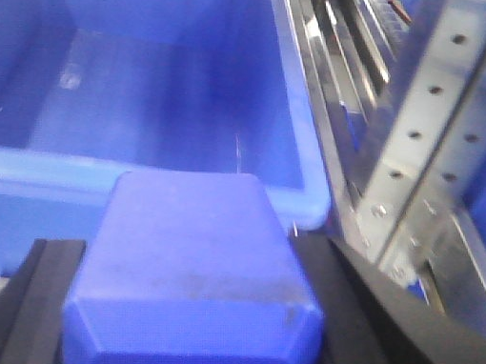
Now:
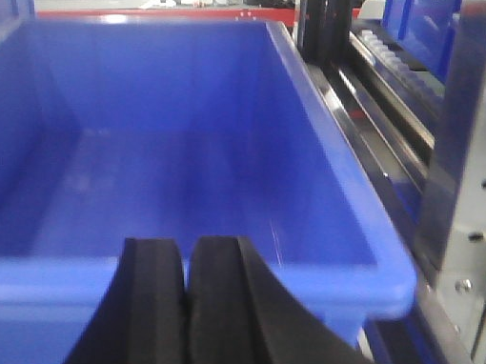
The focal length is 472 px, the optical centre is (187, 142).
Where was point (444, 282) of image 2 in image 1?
[364, 206]
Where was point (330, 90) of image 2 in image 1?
[313, 19]
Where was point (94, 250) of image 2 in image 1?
[84, 144]
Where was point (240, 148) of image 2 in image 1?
[221, 67]
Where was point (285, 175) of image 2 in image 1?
[255, 103]
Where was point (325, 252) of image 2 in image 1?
[273, 173]
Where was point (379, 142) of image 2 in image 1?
[346, 78]
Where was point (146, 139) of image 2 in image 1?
[136, 47]
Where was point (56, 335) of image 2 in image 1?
[63, 211]
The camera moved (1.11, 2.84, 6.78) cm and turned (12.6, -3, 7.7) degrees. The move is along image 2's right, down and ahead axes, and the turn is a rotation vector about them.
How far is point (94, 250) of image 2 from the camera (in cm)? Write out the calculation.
Match in image 1: (84, 144)
Lens distortion: small
With the camera's turn undone = (84, 144) rotated by (-12.6, 3, -7.7) degrees = (115, 261)
Disparity in x = 115 - 94 = 21 px
Pixels from centre = 115 - 187 = -72 px
Depth = (focal length * move right - pixels from centre * move ahead) / disparity = (472 * 1.11 - (-72) * 6.78) / 21 = (523.92 - (-488.16)) / 21 = 1012.08 / 21 = 48.2 cm
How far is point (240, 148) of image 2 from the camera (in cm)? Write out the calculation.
Match in image 1: (221, 67)
Lens distortion: small
With the camera's turn undone = (221, 67) rotated by (-12.6, 3, -7.7) degrees = (242, 166)
Disparity in y = 166 - 148 = 18 px
Pixels from centre = 166 - 142 = 24 px
Depth = (focal length * move down - pixels from centre * move ahead) / disparity = (472 * 2.84 - 24 * 6.78) / 18 = (1340.48 - 162.72) / 18 = 1177.76 / 18 = 65.4 cm
